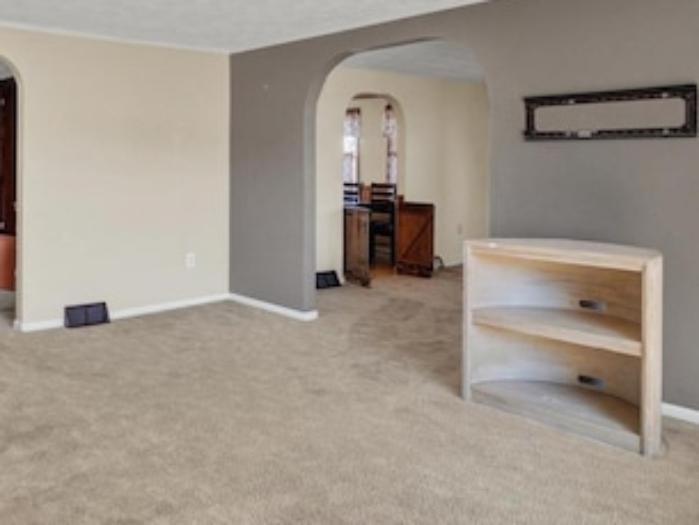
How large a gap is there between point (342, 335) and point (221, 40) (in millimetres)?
2493

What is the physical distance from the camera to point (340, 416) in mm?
3453

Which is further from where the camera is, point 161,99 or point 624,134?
point 161,99

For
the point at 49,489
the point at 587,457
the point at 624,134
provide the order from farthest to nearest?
the point at 624,134, the point at 587,457, the point at 49,489

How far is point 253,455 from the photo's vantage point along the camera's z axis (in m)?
2.92

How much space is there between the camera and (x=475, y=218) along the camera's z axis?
902 centimetres

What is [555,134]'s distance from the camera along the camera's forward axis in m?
3.97

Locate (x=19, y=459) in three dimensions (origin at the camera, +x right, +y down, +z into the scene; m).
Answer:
(-1.34, 0.80, 2.70)

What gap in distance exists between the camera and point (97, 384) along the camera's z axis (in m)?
3.76

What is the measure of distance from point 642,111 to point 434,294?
3.41 m

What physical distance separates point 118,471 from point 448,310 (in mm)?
3865

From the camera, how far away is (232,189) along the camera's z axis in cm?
620

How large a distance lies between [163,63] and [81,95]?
81 centimetres

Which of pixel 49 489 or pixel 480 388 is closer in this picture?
pixel 49 489

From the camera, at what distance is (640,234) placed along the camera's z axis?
374 cm

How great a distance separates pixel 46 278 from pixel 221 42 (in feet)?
7.62

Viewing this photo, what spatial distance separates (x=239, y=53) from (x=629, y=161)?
3472 millimetres

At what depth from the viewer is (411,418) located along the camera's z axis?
137 inches

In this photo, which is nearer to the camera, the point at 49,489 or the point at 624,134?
the point at 49,489

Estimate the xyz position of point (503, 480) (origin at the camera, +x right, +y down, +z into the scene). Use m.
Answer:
(0.57, 0.83, 2.85)

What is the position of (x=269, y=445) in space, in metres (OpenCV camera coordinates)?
(-0.35, 0.79, 3.02)

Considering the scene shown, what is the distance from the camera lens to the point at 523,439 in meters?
3.30

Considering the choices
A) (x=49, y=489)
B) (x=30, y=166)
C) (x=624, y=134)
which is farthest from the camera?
(x=30, y=166)
